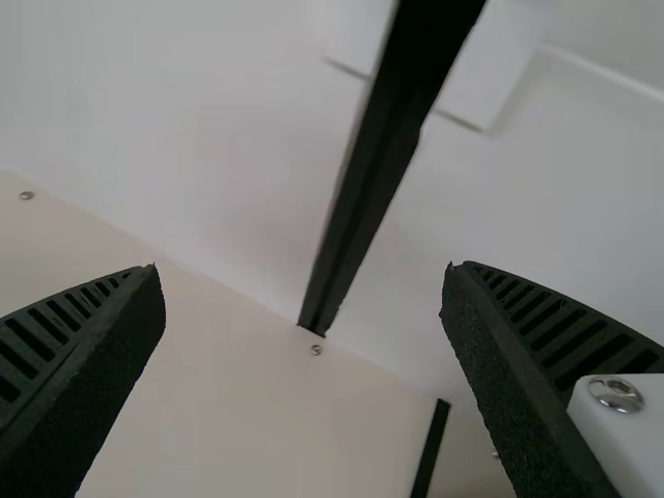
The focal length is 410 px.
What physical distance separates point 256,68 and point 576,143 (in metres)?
0.197

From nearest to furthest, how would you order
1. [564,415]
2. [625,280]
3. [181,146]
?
1. [564,415]
2. [625,280]
3. [181,146]

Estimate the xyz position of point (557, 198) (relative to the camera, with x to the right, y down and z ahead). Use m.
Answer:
(0.132, -0.029, 0.237)

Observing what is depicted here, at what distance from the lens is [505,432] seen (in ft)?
0.253

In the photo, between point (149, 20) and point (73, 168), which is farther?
point (73, 168)

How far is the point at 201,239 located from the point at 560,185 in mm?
366

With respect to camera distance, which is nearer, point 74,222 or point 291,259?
point 291,259

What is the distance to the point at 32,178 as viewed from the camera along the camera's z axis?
0.542 metres

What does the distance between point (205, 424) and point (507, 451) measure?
0.420 m

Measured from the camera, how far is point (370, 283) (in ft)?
1.266

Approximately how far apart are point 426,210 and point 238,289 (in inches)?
12.10

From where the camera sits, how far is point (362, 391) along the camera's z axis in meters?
0.483

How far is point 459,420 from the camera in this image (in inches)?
19.14

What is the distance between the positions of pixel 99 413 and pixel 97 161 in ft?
1.434

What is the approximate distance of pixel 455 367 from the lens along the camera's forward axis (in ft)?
1.423

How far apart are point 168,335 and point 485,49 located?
1.432 ft

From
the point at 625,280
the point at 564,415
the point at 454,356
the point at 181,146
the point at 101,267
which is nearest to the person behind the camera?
the point at 564,415

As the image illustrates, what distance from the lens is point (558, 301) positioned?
0.088 m

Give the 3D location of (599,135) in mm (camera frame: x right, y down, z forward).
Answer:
(134, -57, 203)

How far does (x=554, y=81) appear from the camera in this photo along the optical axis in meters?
0.195

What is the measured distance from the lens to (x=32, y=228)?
516mm

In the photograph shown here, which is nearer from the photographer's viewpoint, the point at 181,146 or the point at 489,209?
the point at 489,209

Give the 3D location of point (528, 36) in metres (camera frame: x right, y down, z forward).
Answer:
(0.087, -0.094, 0.179)
